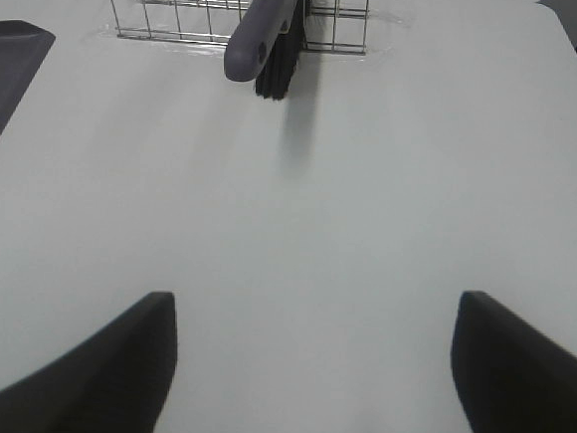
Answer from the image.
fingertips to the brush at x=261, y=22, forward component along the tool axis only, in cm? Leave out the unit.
33.6

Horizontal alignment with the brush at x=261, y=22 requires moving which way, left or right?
left

